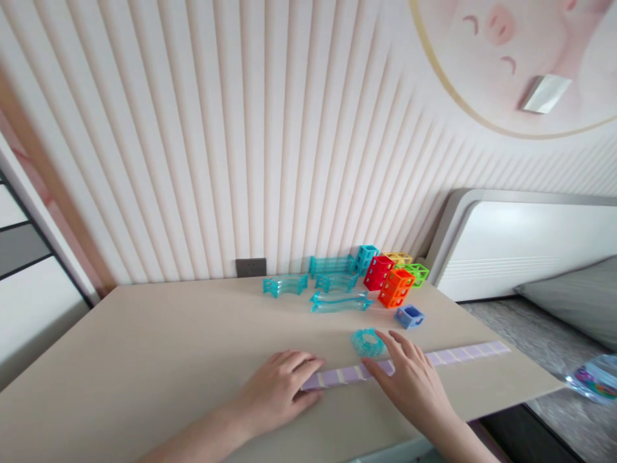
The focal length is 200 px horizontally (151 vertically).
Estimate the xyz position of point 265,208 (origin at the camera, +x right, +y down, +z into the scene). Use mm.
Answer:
(-114, -81, 529)

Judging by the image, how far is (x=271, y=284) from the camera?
57.2cm

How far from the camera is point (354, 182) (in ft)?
1.726

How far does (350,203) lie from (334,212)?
0.181 feet

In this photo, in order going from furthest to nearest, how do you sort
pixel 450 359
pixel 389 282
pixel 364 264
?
pixel 364 264 → pixel 389 282 → pixel 450 359

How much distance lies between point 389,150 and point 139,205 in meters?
0.621

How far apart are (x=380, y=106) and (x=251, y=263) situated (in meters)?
0.633

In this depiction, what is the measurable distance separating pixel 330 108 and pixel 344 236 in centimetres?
43.7

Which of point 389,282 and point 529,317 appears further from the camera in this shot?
point 529,317

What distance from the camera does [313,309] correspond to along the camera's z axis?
51.5 centimetres

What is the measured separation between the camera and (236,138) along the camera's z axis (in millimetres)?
415

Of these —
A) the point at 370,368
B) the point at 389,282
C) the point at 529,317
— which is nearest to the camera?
the point at 370,368

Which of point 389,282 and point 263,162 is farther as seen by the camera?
point 389,282

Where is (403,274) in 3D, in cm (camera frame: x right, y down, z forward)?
(24.5, 14.6, 51.5)

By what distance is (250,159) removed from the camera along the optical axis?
44.6cm

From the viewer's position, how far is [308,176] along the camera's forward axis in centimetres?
49.5

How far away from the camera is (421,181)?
1.839ft

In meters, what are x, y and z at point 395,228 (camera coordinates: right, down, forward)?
(0.293, -0.013, 0.658)

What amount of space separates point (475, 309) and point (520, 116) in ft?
2.920

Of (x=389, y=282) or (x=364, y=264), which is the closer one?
(x=389, y=282)

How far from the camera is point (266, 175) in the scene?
0.476 metres

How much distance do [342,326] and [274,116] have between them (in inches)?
25.05

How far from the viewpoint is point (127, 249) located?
0.545 metres
